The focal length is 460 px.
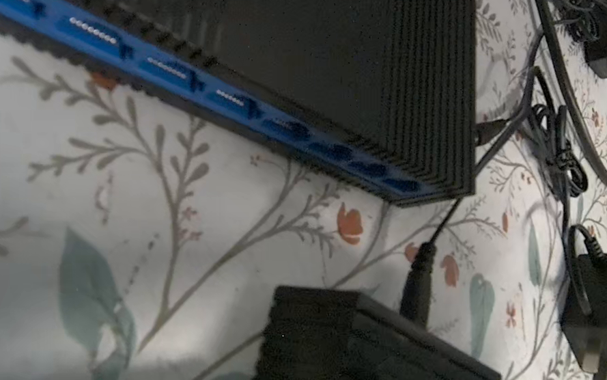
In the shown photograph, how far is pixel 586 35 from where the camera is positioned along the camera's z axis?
0.977 feet

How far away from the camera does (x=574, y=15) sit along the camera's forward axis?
11.52 inches

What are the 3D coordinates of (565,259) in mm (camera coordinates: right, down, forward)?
(140, 34, 243)

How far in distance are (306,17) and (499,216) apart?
0.144m

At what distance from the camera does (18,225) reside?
3.22 inches

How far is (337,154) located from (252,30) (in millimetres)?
41

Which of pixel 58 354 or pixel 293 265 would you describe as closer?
pixel 58 354

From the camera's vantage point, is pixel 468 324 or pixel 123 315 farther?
pixel 468 324

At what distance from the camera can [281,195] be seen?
0.122 metres

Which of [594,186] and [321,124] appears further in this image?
[594,186]

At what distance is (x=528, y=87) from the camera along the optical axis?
24.2 cm

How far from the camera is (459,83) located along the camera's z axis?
0.137 meters

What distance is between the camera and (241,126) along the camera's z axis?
0.367 ft

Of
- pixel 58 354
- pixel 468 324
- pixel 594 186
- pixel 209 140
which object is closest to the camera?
pixel 58 354

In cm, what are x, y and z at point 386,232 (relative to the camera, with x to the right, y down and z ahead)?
(2.7, 1.3, 14.9)

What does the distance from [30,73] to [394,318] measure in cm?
8.7

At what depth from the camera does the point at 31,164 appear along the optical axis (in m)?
0.084

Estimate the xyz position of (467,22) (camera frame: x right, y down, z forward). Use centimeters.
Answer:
(5.3, -5.1, 14.5)

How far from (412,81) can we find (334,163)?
30 millimetres

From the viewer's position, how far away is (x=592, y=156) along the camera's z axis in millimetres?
292

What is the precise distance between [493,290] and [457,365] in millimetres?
83

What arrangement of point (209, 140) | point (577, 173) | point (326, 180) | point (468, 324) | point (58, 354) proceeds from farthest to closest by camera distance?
point (577, 173), point (468, 324), point (326, 180), point (209, 140), point (58, 354)

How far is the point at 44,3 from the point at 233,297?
0.067 metres
